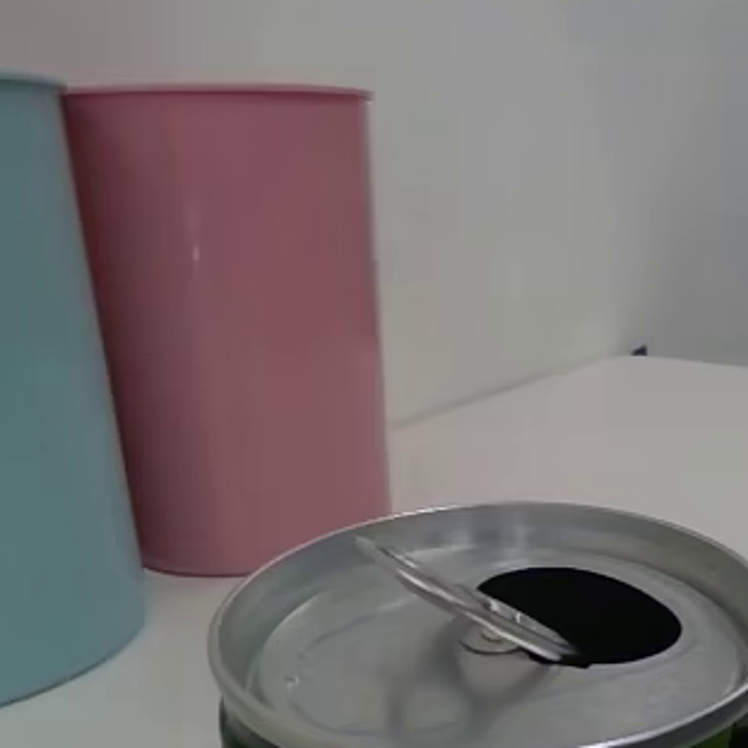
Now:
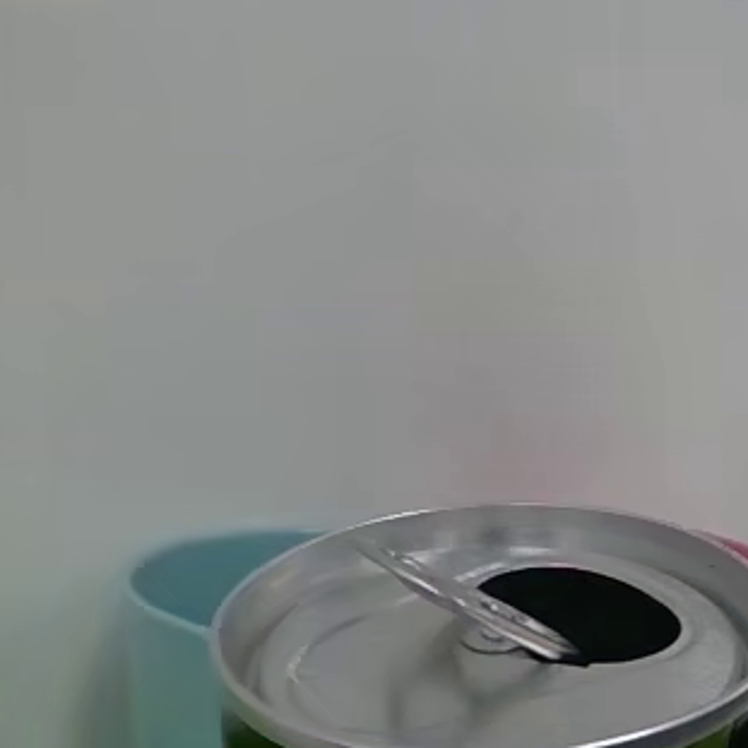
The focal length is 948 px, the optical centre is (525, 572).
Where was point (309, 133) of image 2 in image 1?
out of view
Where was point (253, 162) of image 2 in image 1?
out of view
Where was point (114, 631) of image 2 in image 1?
out of view
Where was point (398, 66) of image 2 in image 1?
out of view
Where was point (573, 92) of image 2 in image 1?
out of view
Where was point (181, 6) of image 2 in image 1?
out of view
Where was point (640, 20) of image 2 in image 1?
out of view
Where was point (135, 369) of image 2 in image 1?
out of view
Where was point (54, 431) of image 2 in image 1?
out of view
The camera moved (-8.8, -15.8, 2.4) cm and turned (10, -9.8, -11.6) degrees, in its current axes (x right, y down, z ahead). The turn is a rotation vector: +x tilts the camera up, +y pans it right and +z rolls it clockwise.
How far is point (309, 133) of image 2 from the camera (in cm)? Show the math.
In image 1: out of view, so can't triangulate
Estimated depth ≈ 39.4 cm
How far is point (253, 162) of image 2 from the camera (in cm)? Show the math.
In image 1: out of view, so can't triangulate
Estimated depth ≈ 38.4 cm
